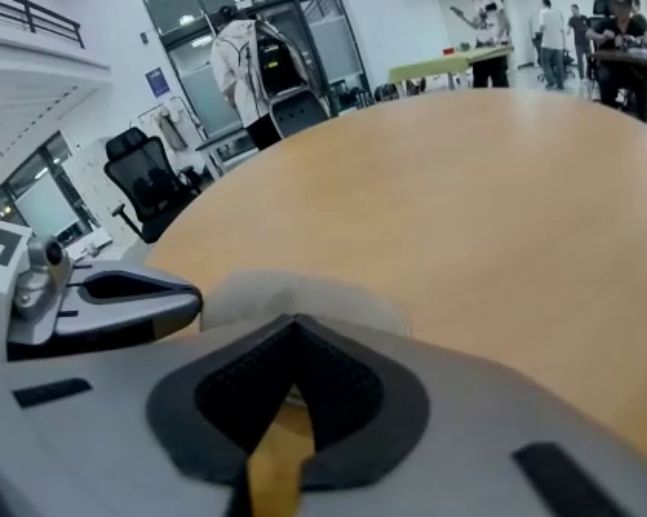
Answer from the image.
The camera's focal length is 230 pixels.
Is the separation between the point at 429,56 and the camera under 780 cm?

yes

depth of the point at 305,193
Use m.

about 0.384 m

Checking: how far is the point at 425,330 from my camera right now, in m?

about 0.169 m

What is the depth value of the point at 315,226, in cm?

about 30.4 cm

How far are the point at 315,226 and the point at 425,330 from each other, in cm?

about 18.6 cm

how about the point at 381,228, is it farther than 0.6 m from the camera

no

